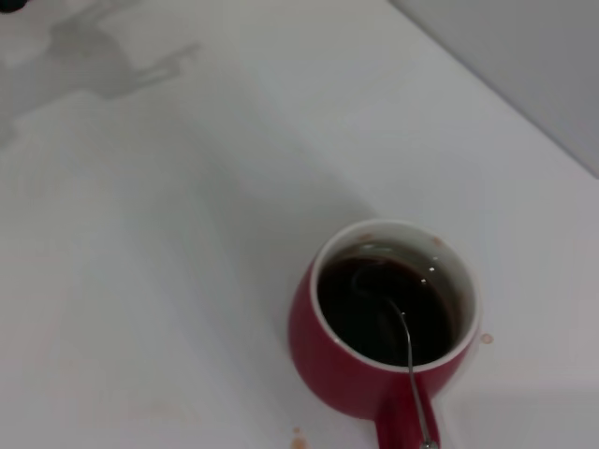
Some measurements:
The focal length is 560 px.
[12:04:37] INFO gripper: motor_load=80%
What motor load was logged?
The logged motor load was 80%.

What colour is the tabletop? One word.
White

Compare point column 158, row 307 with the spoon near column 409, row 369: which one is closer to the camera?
spoon near column 409, row 369

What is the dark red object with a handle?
A mug

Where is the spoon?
The spoon is in the cup of dark liquid.

